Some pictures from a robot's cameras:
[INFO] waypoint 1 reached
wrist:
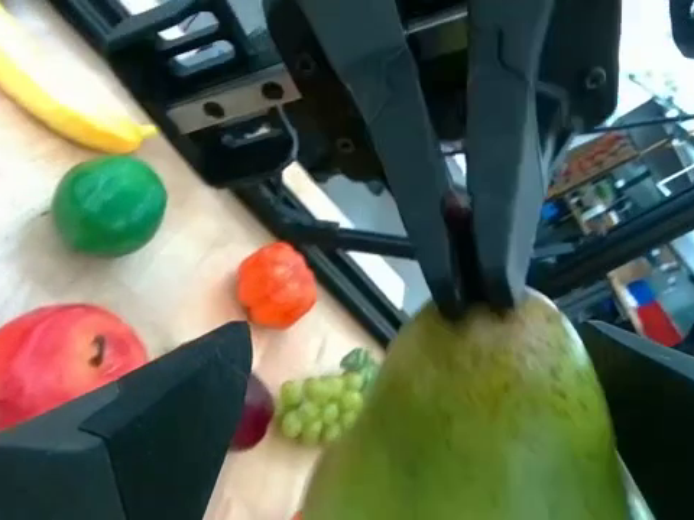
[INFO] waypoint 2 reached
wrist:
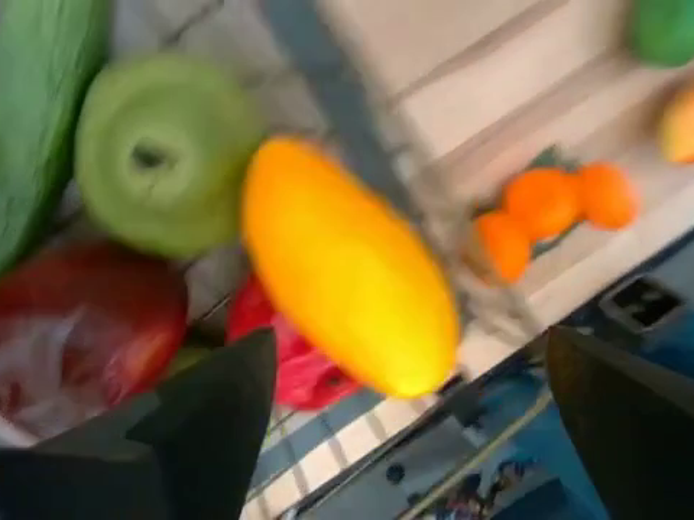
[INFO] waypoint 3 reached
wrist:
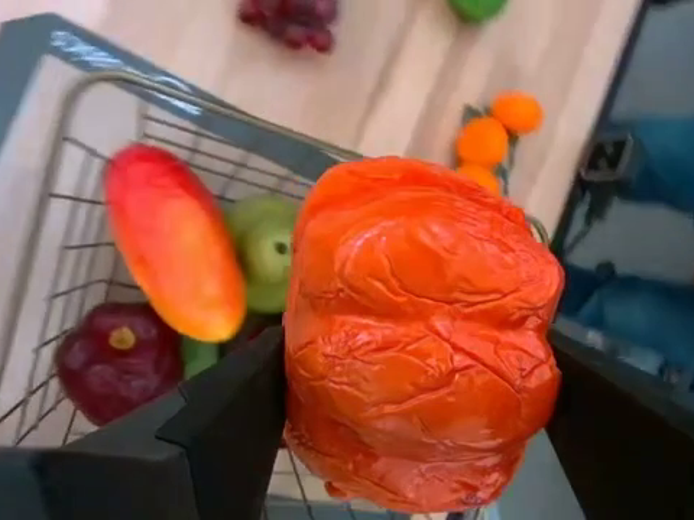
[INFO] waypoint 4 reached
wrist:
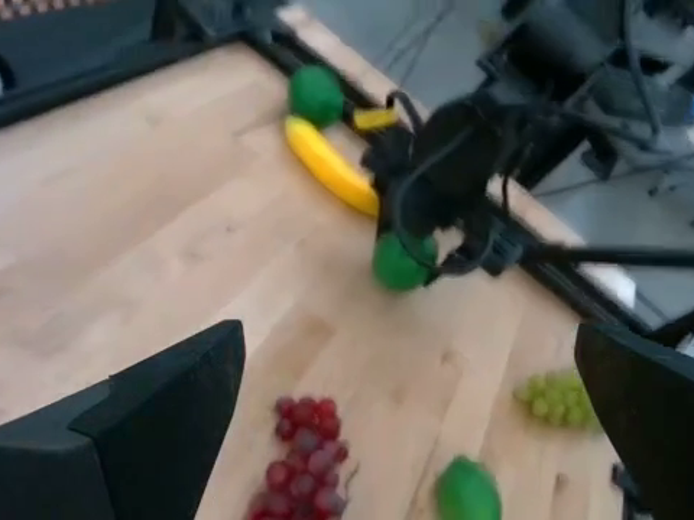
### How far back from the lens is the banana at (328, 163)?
About 55.2 centimetres.

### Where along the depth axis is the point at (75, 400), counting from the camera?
About 6.9 centimetres.

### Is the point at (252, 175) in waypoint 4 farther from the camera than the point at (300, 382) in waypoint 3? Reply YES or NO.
YES.

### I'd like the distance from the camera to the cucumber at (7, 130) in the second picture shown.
About 17.2 centimetres.

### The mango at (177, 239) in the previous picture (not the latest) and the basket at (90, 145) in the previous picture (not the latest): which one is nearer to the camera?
The mango.

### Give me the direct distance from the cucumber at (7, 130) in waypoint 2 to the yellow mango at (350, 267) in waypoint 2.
About 13.4 centimetres.

